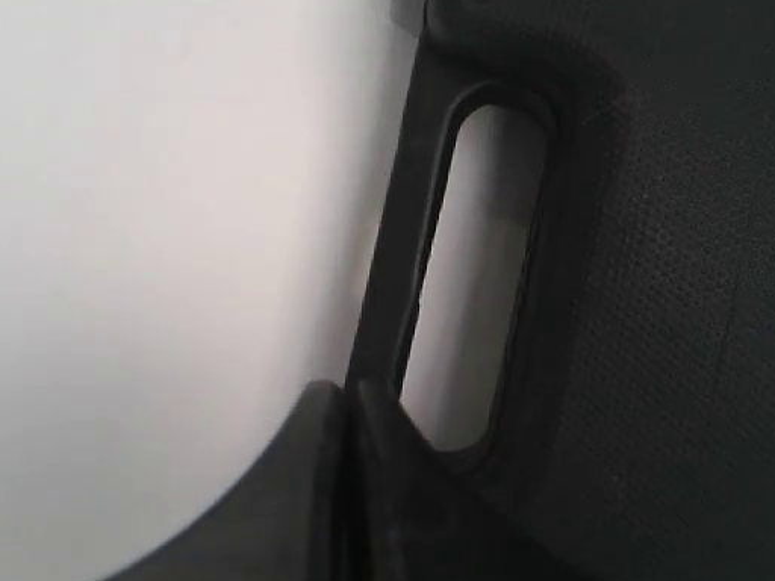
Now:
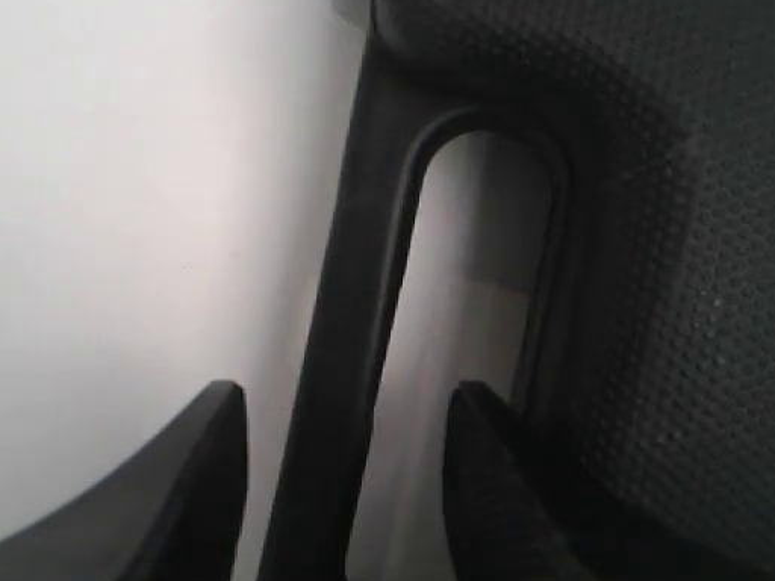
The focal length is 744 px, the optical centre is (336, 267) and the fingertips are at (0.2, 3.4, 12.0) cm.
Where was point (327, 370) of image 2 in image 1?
[391, 255]
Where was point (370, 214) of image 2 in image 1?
[420, 150]
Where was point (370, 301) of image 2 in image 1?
[420, 212]
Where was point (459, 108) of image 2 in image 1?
[483, 81]
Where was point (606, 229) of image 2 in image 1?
[577, 154]
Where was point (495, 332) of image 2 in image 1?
[507, 254]
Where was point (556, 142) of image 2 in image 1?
[547, 102]
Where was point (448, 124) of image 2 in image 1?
[476, 92]
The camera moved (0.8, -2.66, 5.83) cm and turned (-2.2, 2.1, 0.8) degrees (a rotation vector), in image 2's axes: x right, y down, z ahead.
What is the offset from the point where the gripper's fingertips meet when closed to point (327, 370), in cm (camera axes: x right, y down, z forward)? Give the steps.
Same point in image 1: (391, 255)
Lens distortion: small
With the camera's turn undone = (391, 255) rotated by (2.2, -2.1, -0.8) degrees = (363, 226)
Parallax in y = 226 - 370 = -144 px
Pixels from centre = 226 - 267 = -41 px
Depth = (focal length × move down - pixels from centre × move ahead) / parallax = (744 × (-2.66) - (-41) × 5.83) / (-144) = (-1979.04 - (-239.03)) / (-144) = -1740.01 / (-144) = 12.1 cm
Right of the camera = (x - centre x) × depth / focal length = (327 - 336) × 12.1 / 744 = -0.1 cm
Down from the camera = (y - centre y) × depth / focal length = (370 - 267) × 12.1 / 744 = 1.7 cm
Offset = (right, down, depth) - fingertips = (-0.1, 1.7, 12.1) - (0.2, 3.4, 12.0) = (-0.3, -1.7, 0.1) cm
Would closing now pinch that exact spot? maybe
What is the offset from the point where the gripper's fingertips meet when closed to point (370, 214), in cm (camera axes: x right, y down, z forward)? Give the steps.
Same point in image 1: (420, 150)
Lens distortion: small
With the camera's turn undone = (420, 150) rotated by (2.2, -2.1, -0.8) degrees = (391, 120)
Parallax in y = 120 - 214 = -94 px
Pixels from centre = 120 - 267 = -147 px
Depth = (focal length × move down - pixels from centre × move ahead) / parallax = (744 × (-2.66) - (-147) × 5.83) / (-94) = (-1979.04 - (-857.01)) / (-94) = -1122.03 / (-94) = 11.9 cm
Right of the camera = (x - centre x) × depth / focal length = (370 - 336) × 11.9 / 744 = 0.5 cm
Down from the camera = (y - centre y) × depth / focal length = (214 - 267) × 11.9 / 744 = -0.8 cm
Offset = (right, down, depth) - fingertips = (0.5, -0.8, 11.9) - (0.2, 3.4, 12.0) = (0.3, -4.2, -0.1) cm
Would closing now pinch that exact spot? no
